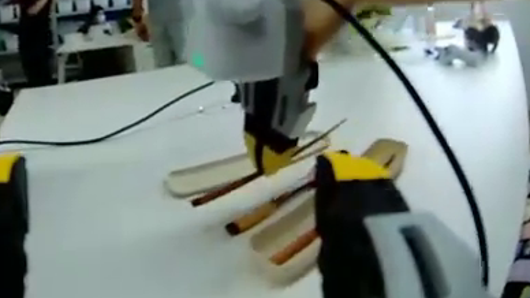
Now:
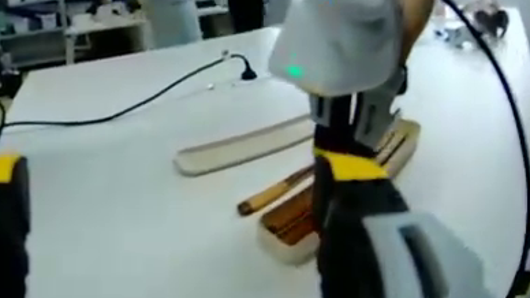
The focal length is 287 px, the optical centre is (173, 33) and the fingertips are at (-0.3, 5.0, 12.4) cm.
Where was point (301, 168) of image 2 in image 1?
[291, 188]
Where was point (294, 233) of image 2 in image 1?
[283, 252]
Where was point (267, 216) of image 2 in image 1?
[256, 237]
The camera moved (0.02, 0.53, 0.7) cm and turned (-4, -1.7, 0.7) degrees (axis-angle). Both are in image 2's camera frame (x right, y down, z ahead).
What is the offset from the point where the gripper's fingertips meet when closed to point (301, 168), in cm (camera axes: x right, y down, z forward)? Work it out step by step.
Match in image 1: (291, 188)
Lens distortion: too large to triangulate
Depth by eye ≈ 26.7 cm
Right of the camera ≈ 14.1 cm
Down from the camera ≈ 14.8 cm
From the fingertips = (right, down, depth) - fingertips = (14.1, 14.8, 26.7) - (-0.3, 5.0, 12.4) = (14.4, 9.8, 14.3) cm
Between the fingers? no
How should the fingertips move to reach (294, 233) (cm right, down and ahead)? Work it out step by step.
Match in image 1: (283, 252)
Lens distortion: too large to triangulate
Depth by eye ≈ 17.0 cm
Right of the camera ≈ 9.5 cm
Down from the camera ≈ 15.6 cm
From the fingertips = (right, down, depth) - fingertips = (9.5, 15.6, 17.0) - (-0.3, 5.0, 12.4) = (9.8, 10.6, 4.6) cm
Between the fingers? no
